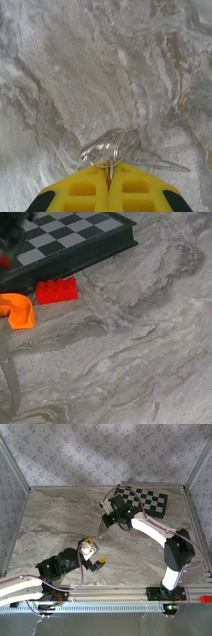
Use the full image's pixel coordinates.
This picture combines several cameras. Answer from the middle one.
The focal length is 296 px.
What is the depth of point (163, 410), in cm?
32.0
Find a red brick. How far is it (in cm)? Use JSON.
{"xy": [56, 291], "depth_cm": 46.0}
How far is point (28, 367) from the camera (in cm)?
38.2
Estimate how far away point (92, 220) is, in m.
0.571
